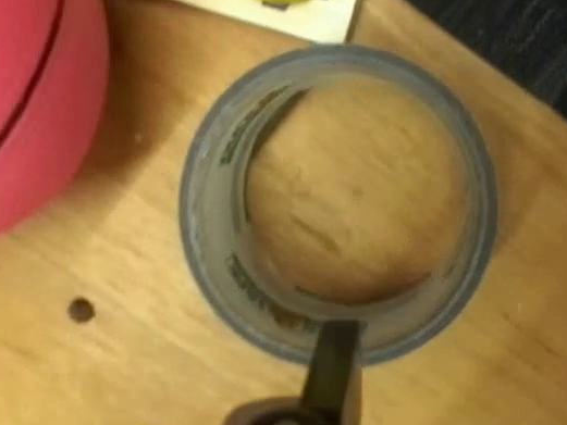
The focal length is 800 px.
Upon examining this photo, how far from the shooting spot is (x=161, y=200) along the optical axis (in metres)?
0.288

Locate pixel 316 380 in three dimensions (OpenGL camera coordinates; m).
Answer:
(0.006, -0.028, -0.132)

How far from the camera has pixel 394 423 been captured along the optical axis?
282 mm

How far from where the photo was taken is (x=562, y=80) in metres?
1.083

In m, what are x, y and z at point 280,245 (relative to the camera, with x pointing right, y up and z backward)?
(-0.001, -0.011, -0.281)

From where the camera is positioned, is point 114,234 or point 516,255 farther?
point 114,234

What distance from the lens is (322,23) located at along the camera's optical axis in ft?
0.837

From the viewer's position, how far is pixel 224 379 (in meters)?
0.292

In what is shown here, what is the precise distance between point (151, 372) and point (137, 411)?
0.053 feet

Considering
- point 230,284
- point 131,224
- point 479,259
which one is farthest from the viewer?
point 131,224

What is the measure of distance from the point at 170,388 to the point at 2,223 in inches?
3.72

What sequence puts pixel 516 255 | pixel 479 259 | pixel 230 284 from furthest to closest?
pixel 516 255 → pixel 230 284 → pixel 479 259

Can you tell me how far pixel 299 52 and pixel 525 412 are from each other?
0.149 meters

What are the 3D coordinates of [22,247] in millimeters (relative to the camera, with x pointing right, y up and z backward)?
(-89, -13, -300)

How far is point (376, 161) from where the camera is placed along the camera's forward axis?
270 millimetres

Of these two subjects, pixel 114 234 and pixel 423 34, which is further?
pixel 114 234

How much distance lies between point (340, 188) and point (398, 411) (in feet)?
0.271

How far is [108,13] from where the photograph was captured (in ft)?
0.925

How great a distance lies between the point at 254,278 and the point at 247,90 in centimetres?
6.3

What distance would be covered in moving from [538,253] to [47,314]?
17.5 centimetres

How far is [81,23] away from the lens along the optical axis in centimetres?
21.9

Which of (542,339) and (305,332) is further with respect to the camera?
(542,339)

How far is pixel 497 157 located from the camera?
26.1 cm
